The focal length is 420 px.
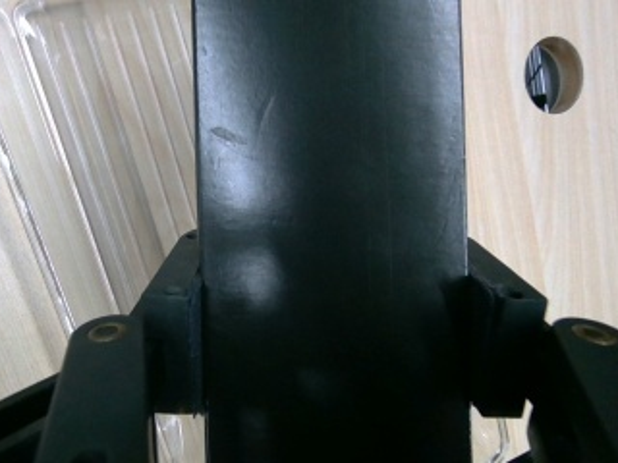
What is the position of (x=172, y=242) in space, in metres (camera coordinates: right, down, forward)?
(-0.070, 0.005, 0.212)

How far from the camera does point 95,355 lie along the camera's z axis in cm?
6.0

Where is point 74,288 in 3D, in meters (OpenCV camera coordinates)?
(-0.115, 0.028, 0.199)

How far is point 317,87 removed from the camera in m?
0.08

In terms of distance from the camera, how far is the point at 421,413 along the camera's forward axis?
0.263ft

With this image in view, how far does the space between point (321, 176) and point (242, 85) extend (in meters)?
0.02

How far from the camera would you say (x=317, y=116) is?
78mm

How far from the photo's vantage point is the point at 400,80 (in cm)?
7.9

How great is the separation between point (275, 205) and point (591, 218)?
0.992 ft

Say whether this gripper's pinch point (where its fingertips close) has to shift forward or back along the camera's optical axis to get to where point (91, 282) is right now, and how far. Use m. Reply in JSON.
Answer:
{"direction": "forward", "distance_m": 0.088}

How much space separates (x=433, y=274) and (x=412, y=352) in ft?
0.05

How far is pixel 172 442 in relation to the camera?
0.725 ft

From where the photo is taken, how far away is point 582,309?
1.005 ft

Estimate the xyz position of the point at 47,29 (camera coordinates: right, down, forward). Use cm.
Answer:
(-12.1, -9.3, 18.6)

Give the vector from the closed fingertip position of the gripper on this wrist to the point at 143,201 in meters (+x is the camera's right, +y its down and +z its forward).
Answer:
(-0.085, -0.021, 0.092)

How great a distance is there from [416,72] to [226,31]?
0.04m

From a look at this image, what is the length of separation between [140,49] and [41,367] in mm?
163

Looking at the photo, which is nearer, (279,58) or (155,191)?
(279,58)

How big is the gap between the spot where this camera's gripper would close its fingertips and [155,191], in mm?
127

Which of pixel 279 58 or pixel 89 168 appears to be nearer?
pixel 279 58

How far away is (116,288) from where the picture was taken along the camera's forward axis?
205 millimetres

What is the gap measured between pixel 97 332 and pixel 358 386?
0.155 ft

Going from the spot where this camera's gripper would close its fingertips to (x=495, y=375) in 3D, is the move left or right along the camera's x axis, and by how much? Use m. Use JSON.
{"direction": "right", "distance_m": 0.031}

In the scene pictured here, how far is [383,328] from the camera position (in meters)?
0.08

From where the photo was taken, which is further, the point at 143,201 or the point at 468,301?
the point at 143,201
